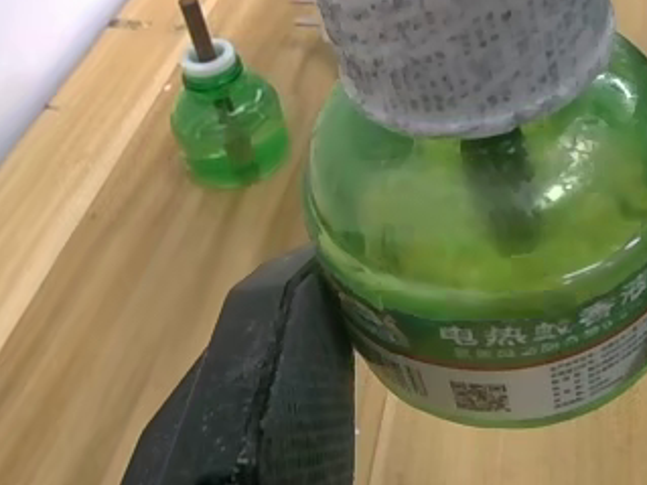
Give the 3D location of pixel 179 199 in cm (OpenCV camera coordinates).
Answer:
(-5.5, -1.7, 32.6)

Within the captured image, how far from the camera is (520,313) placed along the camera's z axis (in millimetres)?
75

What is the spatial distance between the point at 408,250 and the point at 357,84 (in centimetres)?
1.7

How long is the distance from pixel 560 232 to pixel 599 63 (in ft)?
0.052

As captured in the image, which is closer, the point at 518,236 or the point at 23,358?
the point at 518,236

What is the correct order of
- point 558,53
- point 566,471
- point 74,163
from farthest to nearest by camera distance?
point 74,163, point 566,471, point 558,53

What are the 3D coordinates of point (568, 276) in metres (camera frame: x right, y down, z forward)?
(0.023, 0.003, 0.073)

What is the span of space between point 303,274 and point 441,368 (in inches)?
0.71

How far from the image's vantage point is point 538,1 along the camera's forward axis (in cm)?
5.9

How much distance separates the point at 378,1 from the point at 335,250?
0.097 feet

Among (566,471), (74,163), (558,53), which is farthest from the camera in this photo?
(74,163)

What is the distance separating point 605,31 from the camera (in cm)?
6.6

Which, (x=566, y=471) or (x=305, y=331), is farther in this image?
(x=566, y=471)

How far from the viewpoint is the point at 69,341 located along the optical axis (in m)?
0.287

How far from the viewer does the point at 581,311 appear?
75mm

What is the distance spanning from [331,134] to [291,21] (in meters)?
0.328

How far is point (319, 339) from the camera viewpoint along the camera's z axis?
0.087m

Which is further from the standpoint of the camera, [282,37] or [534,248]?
[282,37]

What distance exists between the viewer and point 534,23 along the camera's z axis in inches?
2.36

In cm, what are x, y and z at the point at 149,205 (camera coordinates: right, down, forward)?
(-6.7, -1.5, 32.7)

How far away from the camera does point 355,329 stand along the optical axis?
0.296ft

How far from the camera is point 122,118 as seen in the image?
366 millimetres

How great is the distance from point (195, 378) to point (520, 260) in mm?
32
